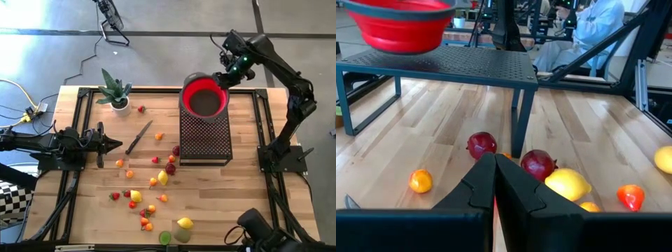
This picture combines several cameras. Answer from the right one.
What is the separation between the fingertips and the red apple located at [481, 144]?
255 millimeters
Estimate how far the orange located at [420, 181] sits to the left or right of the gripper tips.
Left: 83 millimeters
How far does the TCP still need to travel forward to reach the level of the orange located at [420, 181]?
165 millimeters
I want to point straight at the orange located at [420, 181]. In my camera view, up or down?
Down
